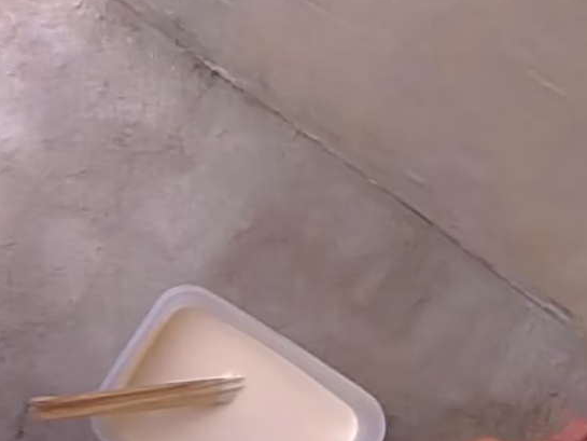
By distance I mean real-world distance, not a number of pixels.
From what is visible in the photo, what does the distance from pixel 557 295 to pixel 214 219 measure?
293mm

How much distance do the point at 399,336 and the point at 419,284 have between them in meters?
0.051

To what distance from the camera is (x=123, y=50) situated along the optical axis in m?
0.681

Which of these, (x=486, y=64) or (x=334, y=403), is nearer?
(x=486, y=64)

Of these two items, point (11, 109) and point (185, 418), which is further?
point (11, 109)

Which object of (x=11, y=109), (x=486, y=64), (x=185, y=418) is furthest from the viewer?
(x=11, y=109)

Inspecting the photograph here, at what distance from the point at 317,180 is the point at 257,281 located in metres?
0.110

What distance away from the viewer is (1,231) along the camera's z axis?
627mm

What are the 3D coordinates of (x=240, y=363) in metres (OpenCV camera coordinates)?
(-0.045, 0.119, 0.587)

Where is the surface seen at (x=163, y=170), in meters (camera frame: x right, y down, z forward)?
(-0.122, -0.046, 0.657)

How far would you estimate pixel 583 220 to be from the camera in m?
0.496

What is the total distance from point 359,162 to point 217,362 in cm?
21.9

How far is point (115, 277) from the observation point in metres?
0.624

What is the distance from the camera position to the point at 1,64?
66.7 centimetres

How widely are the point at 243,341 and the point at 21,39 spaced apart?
1.200 ft

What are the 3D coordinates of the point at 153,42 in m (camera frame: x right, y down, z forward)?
(-0.137, -0.171, 0.684)

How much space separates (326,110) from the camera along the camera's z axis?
598 mm

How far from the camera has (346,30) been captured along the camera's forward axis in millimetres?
478

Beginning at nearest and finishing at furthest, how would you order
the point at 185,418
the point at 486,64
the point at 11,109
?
the point at 486,64 < the point at 185,418 < the point at 11,109

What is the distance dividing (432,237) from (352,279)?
81 mm

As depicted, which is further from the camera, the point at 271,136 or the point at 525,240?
the point at 271,136

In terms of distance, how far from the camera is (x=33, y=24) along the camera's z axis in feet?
2.225

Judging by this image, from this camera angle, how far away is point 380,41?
1.519ft
